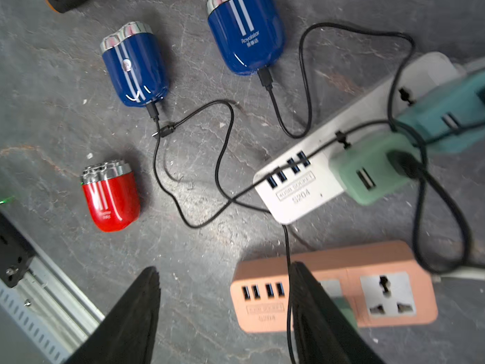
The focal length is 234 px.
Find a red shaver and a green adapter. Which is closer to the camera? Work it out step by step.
Red shaver: at (110, 197), depth ≈ 23.9 cm
Green adapter: at (370, 168), depth ≈ 13.5 cm
Comparison: 13.5 < 23.9
Closer to the camera: green adapter
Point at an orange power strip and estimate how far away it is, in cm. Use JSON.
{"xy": [337, 284], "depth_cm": 19.3}
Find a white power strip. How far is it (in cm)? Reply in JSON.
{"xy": [298, 187], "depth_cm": 19.2}
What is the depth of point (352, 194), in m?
0.140
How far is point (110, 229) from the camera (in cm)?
25.0
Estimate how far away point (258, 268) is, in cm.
22.4
